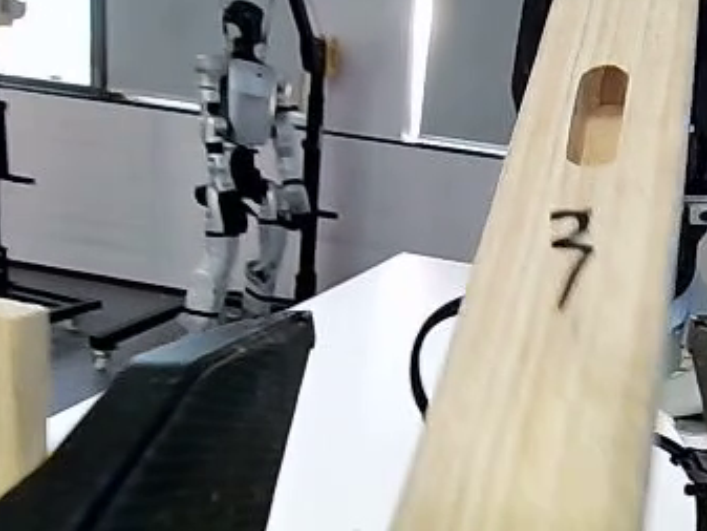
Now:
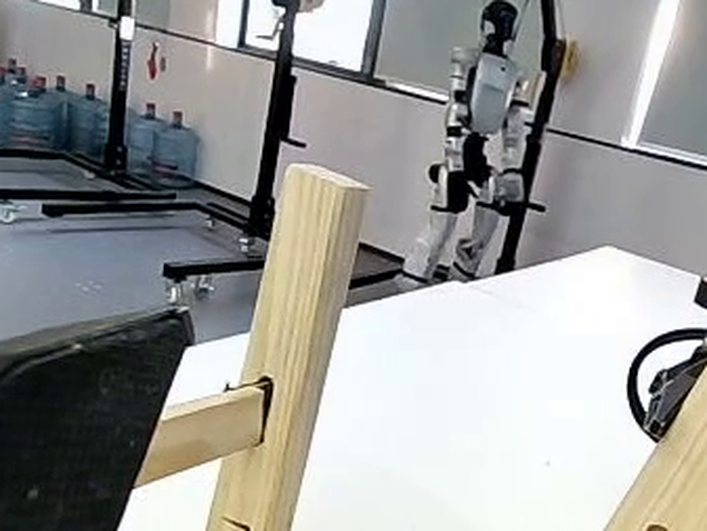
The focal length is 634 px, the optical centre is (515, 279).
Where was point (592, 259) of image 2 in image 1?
[388, 270]
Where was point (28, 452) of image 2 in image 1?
on the gripper
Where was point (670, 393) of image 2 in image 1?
moved
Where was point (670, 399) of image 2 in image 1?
moved
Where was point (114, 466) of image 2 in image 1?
on the gripper
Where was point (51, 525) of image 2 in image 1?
on the gripper
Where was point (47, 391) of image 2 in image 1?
on the gripper
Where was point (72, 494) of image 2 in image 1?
on the gripper
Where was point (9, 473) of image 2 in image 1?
on the gripper
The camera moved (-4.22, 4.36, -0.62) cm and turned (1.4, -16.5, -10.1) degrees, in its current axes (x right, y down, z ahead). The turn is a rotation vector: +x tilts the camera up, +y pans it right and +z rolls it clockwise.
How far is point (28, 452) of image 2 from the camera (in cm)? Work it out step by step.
Match in image 1: it moves with the camera, so can't triangulate
Depth: about 6.5 cm
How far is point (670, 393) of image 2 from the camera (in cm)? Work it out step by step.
Match in image 1: it moved, so can't triangulate
Depth: about 24.2 cm
